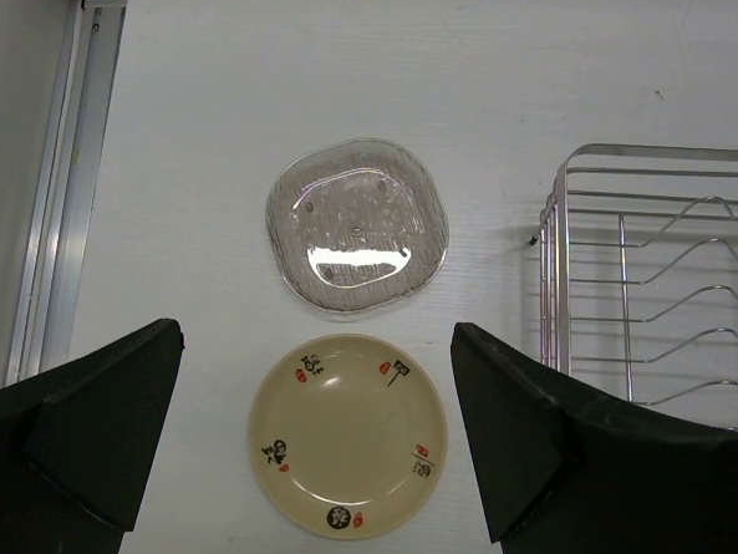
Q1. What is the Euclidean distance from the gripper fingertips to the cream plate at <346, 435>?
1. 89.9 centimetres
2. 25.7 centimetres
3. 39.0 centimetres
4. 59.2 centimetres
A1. 2

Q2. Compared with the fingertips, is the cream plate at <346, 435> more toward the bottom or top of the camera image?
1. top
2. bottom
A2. 2

